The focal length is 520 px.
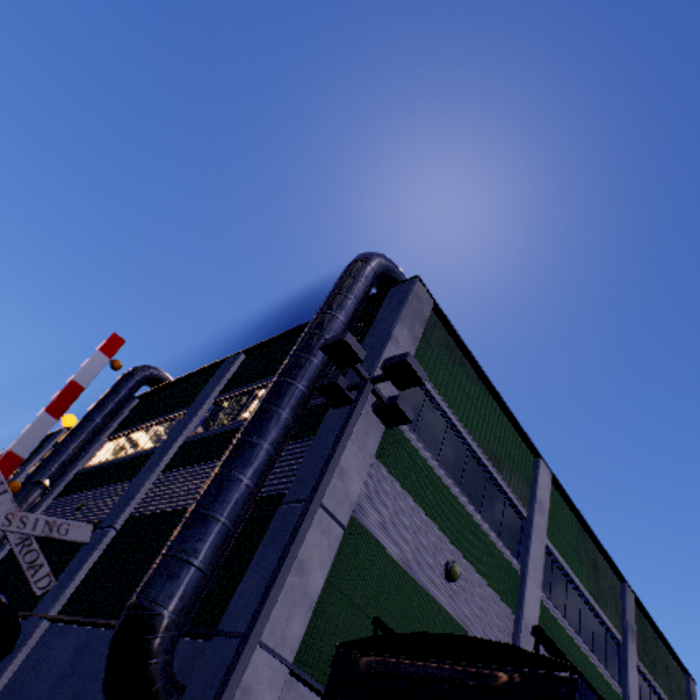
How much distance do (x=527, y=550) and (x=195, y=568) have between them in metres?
10.7

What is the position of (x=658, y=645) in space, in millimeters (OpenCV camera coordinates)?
(13515, 13004, 22446)

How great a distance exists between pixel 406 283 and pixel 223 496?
26.5 ft

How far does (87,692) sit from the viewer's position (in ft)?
32.2

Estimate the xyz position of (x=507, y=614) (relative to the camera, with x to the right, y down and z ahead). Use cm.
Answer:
(427, 717, 1393)

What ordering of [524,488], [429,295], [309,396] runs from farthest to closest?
[524,488]
[429,295]
[309,396]

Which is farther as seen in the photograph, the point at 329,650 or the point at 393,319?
the point at 393,319

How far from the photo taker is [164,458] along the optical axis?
16.3m

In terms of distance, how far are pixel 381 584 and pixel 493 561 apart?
4.83 metres

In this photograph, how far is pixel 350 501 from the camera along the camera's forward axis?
10325 mm

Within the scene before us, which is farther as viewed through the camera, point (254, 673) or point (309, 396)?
point (309, 396)

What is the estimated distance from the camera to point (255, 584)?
8821 millimetres

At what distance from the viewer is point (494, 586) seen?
13.8 m

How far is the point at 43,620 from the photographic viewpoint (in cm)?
1284

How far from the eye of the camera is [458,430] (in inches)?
575

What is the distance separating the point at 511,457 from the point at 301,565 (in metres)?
9.70

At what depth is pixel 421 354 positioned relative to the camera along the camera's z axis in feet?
46.6

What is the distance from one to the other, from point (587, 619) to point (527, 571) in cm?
532

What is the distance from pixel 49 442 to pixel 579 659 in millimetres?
27233

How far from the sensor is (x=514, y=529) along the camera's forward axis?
15762mm

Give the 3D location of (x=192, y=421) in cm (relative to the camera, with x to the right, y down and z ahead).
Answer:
(-516, 241, 1733)

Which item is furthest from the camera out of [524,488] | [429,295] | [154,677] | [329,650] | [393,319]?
[524,488]

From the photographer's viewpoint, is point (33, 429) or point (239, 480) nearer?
point (33, 429)
